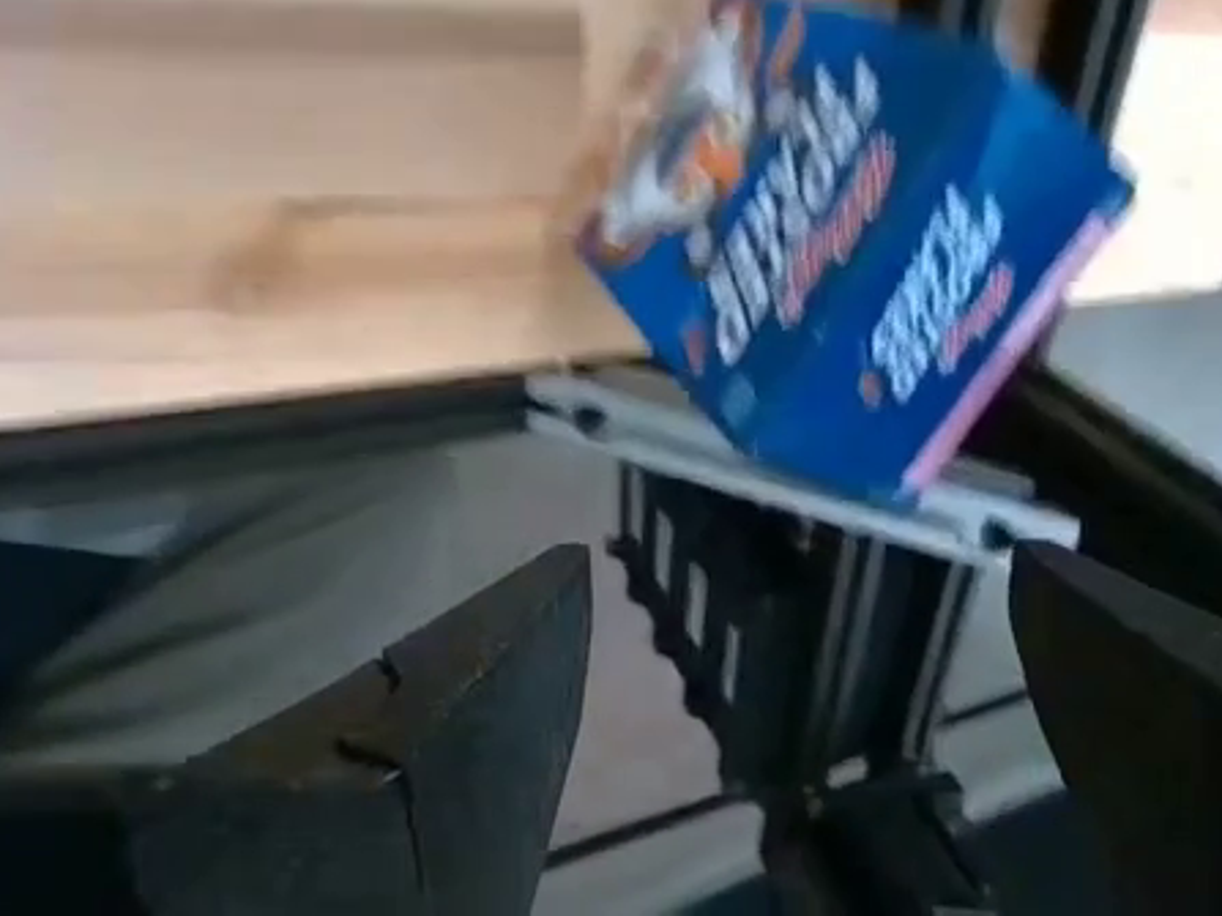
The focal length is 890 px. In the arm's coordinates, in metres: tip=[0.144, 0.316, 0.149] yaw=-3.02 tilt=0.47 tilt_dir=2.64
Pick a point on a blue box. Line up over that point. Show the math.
Blue box: pixel (848, 233)
Where the gripper would land: (541, 169)
Offset right in the picture ≈ 0.029 m
Offset up in the picture ≈ 0.021 m (measured in the arm's xy plane; from this camera angle, the point appears below the landing spot)
Picture right, in the arm's axes = (cos(yaw), sin(yaw)) = (cos(-3.02), sin(-3.02)) = (-0.993, -0.121)
Picture up, in the arm's axes = (-sin(yaw), cos(yaw)) = (0.121, -0.993)
Move = offset right * picture right + offset up * picture up = 0.029 * (-0.993, -0.121) + 0.021 * (0.121, -0.993) = (-0.026, -0.024) m
New position = tip + move = (0.144, 0.316) + (-0.026, -0.024) = (0.118, 0.292) m
Length of the move = sqrt((-0.026)^2 + (-0.024)^2) = 0.035 m
Lined up before moving (within 0.02 m)? 0.035 >= 0.02, so no
